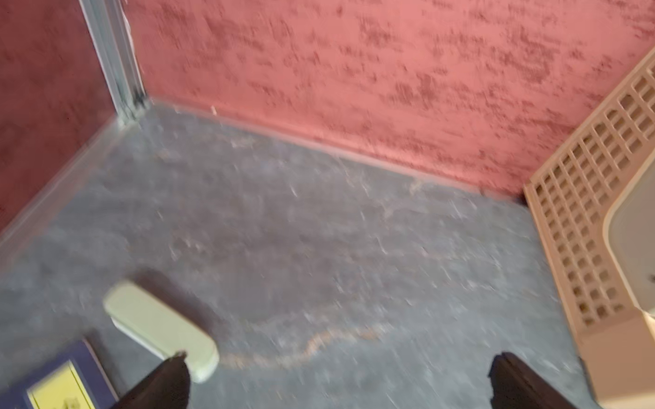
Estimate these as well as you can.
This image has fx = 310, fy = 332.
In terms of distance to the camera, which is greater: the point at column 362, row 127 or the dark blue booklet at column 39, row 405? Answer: the point at column 362, row 127
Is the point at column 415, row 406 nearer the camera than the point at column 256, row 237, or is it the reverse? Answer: the point at column 415, row 406
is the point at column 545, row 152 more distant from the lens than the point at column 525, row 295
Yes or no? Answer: yes
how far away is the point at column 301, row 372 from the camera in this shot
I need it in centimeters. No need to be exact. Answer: 31cm
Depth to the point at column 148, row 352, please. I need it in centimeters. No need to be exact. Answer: 30cm
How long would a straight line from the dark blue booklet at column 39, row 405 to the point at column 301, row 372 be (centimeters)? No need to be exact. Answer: 20cm
